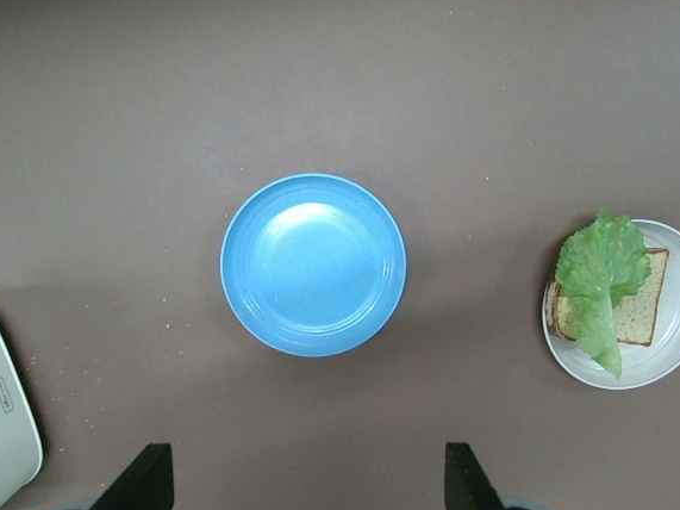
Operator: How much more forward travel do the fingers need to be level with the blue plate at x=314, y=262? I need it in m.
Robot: 0.352 m.
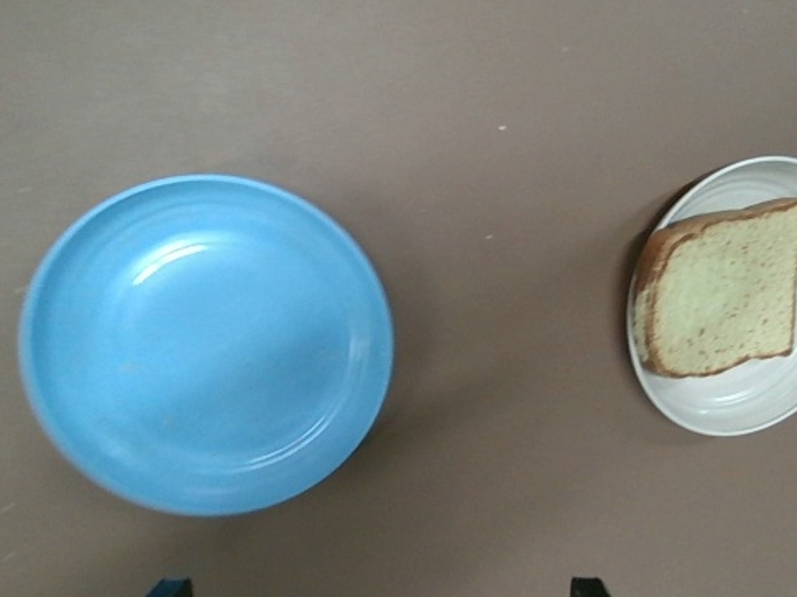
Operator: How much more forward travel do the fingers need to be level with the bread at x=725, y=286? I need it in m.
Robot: 0.268 m.
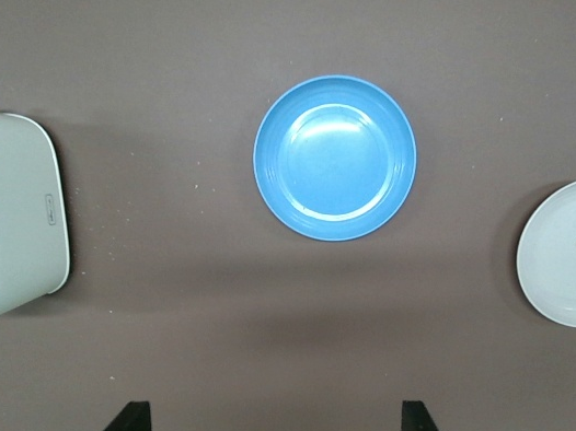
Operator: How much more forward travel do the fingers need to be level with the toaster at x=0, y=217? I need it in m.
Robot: 0.275 m.
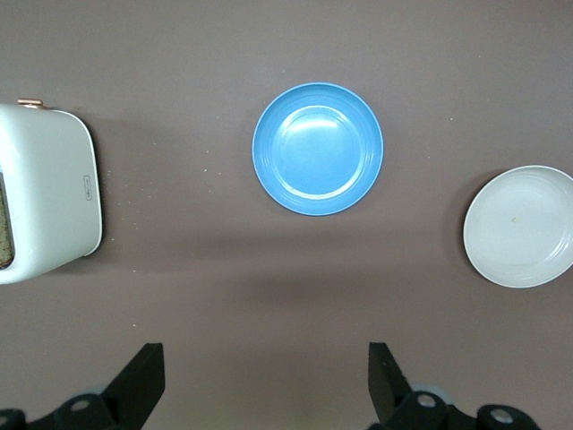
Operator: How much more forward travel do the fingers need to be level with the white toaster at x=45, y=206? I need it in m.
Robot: 0.276 m.
